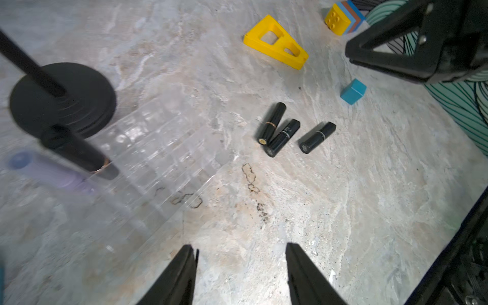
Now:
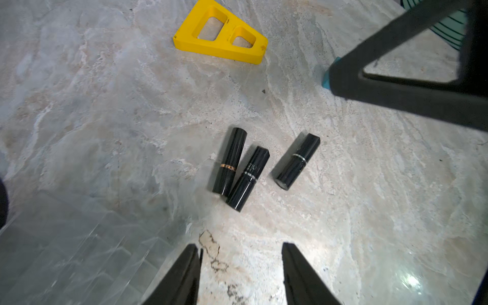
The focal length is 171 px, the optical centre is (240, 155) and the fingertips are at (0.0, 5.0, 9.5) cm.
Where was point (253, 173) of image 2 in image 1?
[288, 133]
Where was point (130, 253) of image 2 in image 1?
[195, 162]
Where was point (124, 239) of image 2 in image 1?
[191, 152]
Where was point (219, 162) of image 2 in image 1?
[263, 123]
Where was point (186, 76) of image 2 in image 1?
[247, 63]
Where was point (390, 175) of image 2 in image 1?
[380, 168]
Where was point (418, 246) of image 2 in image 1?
[394, 220]
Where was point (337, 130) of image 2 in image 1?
[347, 128]
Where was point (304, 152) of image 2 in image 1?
[324, 132]
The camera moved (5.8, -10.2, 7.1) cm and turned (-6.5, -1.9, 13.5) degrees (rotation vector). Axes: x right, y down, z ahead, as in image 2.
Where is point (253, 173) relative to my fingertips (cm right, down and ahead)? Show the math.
Match in image 1: (288, 133)
Lens distortion: small
Without the rotation = (288, 133) rotated by (6.5, 1.9, -13.5) degrees = (286, 101)
Disparity in y = 101 - 173 = -72 px
Pixels from centre = 101 - 155 = -54 px
Depth = (focal length * move down - pixels from centre * move ahead) / disparity = (171 * (-10.2) - (-54) * 7.1) / (-72) = (-1744.2 - (-383.4)) / (-72) = -1360.8 / (-72) = 18.9 cm
Right of the camera = (x - centre x) * depth / focal length = (253 - 240) * 18.9 / 171 = 1.4 cm
Down from the camera = (y - centre y) * depth / focal length = (173 - 155) * 18.9 / 171 = 2.0 cm
From the fingertips = (right, down, depth) - fingertips = (1.4, 2.0, 18.9) - (0.0, 5.0, 9.5) = (1.4, -3.0, 9.4) cm
Between the fingers? no
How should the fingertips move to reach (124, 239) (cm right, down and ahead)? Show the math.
Match in image 1: (191, 152)
Lens distortion: small
Without the rotation = (191, 152) rotated by (6.5, 1.9, -13.5) degrees = (195, 144)
Disparity in y = 144 - 239 = -95 px
Pixels from centre = 144 - 155 = -11 px
Depth = (focal length * move down - pixels from centre * move ahead) / disparity = (171 * (-10.2) - (-11) * 7.1) / (-95) = (-1744.2 - (-78.1)) / (-95) = -1666.1 / (-95) = 17.5 cm
Right of the camera: about -11.9 cm
Down from the camera: about 8.0 cm
From the fingertips = (right, down, depth) - fingertips = (-11.9, 8.0, 17.5) - (0.0, 5.0, 9.5) = (-11.9, 3.0, 8.0) cm
Between the fingers? no
